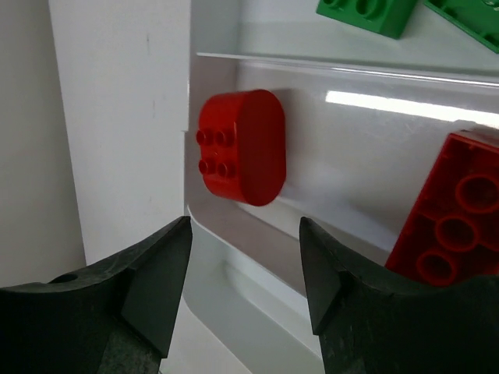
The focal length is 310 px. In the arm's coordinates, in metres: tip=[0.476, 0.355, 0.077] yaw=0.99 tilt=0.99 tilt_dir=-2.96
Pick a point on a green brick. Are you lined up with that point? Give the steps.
Green brick: pixel (385, 17)
Spot straight below the gripper: (303, 205)
Error right in the picture: about 0.050 m
Error up in the picture: about 0.088 m
Picture right, in the arm's axes = (cos(yaw), sin(yaw)) = (cos(0.99), sin(0.99)) = (0.549, 0.836)
Picture up, in the arm's axes = (-sin(yaw), cos(yaw)) = (-0.836, 0.549)
Move = error right * picture right + error up * picture up = 0.050 * (0.549, 0.836) + 0.088 * (-0.836, 0.549) = (-0.046, 0.090) m
Goal = tip + move = (0.476, 0.355) + (-0.046, 0.090) = (0.430, 0.445) m
Distance to move = sqrt((-0.046)^2 + 0.090^2) = 0.101 m
Lined up (within 0.02 m)? 0.101 >= 0.02, so no
